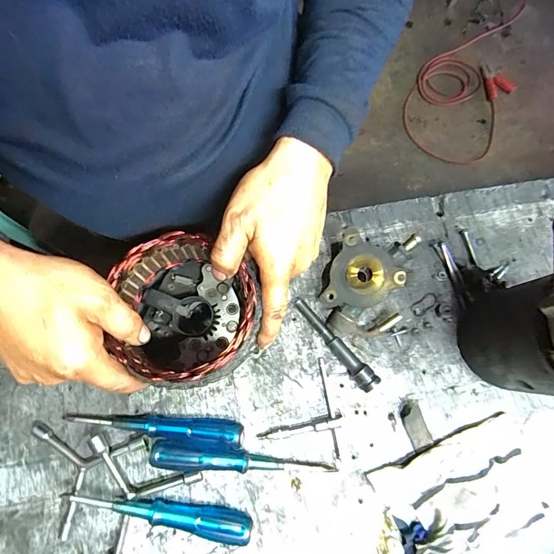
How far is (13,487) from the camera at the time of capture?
385mm

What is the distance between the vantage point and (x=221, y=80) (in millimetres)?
253

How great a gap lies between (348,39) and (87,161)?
22.2cm

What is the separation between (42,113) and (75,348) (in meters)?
0.153

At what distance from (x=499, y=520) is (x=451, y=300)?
231mm

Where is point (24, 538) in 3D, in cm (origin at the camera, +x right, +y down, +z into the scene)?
(-27.1, 28.0, 37.3)

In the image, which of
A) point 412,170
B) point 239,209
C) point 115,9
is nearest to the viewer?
point 115,9

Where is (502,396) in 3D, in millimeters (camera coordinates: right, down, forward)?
(256, 135, 403)

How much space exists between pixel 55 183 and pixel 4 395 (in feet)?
0.962

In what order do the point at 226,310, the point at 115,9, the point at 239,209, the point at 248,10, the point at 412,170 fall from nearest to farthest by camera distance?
the point at 115,9 < the point at 248,10 < the point at 239,209 < the point at 226,310 < the point at 412,170

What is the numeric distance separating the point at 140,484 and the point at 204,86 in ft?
1.305

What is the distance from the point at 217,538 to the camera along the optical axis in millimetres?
351

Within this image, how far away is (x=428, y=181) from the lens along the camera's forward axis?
1.374 m

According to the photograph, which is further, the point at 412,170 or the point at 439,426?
the point at 412,170

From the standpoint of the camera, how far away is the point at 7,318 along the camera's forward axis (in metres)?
0.225

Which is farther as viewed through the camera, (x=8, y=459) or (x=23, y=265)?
(x=8, y=459)

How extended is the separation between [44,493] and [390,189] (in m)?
1.423

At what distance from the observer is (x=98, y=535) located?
0.374m

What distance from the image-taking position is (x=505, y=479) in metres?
0.373

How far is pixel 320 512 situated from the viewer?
0.376m

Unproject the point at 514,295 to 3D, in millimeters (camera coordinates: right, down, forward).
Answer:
(231, 18, 347)

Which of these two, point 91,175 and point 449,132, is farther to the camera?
point 449,132

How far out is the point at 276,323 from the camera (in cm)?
30.7
